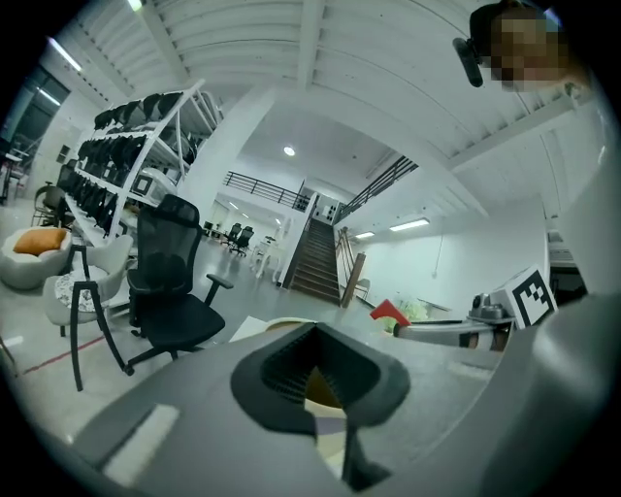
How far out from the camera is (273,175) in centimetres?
612.9

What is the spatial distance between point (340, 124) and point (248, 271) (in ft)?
17.635

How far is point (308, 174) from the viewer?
6.562 m

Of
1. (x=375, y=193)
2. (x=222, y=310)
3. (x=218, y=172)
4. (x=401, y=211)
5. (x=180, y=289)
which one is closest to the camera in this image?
(x=180, y=289)

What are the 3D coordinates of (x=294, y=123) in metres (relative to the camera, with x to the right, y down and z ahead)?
(-0.638, -4.540, 4.247)

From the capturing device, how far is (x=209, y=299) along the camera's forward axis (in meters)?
0.924

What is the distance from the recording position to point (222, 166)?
1.094m

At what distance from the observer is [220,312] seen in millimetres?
1341

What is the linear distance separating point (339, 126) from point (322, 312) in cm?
559.9

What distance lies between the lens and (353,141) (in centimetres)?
452.0

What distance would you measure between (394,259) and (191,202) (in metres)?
4.182

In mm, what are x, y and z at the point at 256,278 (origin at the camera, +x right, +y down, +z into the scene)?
(-1179, 585, 2958)

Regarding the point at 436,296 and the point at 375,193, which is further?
the point at 375,193

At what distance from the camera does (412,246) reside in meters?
3.138

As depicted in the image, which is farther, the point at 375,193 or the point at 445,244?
the point at 375,193

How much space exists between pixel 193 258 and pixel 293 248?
206.6 centimetres

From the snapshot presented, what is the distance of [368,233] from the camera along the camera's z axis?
15.356ft

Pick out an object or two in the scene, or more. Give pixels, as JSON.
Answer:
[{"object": "container", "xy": [327, 395]}]
